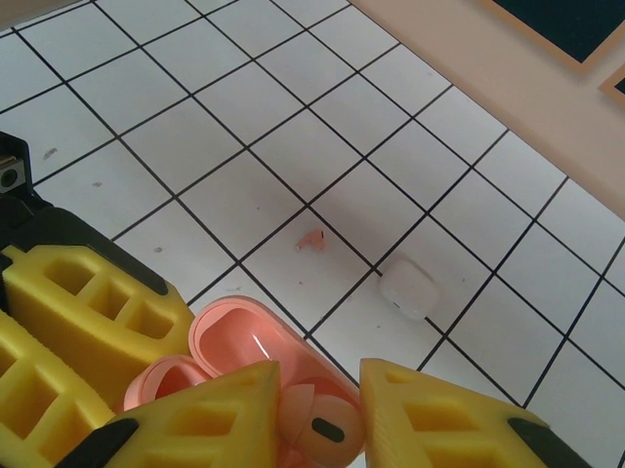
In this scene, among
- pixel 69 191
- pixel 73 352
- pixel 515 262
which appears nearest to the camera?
pixel 73 352

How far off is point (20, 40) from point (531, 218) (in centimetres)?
65.3

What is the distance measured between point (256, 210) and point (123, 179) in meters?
0.143

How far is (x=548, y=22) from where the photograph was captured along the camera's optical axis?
429 mm

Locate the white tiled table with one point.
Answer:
(244, 117)

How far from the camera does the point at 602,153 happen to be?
475 millimetres

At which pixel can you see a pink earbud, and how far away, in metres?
(322, 427), 0.082 metres

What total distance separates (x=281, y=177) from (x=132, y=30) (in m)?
0.285

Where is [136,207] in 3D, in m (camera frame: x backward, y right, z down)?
(-0.395, -0.181, -0.032)

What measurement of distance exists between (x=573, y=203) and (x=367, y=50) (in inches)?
13.57

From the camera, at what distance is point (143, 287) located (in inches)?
4.30

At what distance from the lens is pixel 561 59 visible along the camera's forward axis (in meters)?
0.442

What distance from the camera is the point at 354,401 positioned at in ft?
0.299

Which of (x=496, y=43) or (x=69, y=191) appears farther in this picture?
(x=496, y=43)

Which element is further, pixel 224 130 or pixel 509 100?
pixel 509 100

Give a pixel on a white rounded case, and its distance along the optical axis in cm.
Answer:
(410, 288), 38.5 cm

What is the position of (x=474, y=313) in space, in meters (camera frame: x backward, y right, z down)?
(-0.408, 0.172, 0.080)

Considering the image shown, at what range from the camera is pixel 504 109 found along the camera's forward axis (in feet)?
1.723

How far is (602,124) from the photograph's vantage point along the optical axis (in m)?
0.454

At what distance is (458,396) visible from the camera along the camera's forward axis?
70 mm
